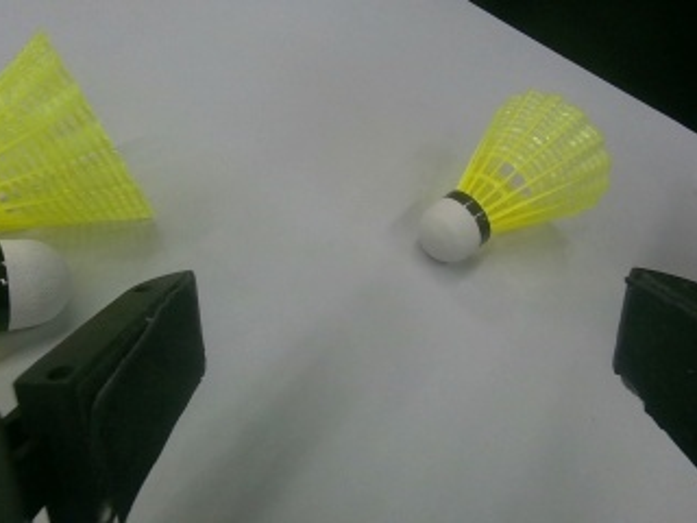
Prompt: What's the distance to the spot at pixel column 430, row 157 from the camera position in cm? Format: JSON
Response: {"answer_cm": 25.4}

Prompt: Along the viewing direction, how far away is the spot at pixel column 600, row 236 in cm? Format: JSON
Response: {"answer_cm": 24.5}

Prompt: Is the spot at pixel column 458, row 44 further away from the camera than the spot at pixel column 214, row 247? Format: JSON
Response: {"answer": true}

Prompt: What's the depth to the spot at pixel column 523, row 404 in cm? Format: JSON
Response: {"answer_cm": 17.2}

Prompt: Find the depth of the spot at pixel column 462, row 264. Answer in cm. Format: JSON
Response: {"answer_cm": 20.9}

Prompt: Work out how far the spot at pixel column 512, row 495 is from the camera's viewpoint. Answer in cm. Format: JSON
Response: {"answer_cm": 15.0}

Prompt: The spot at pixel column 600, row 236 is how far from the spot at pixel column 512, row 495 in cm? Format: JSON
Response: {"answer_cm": 15.3}

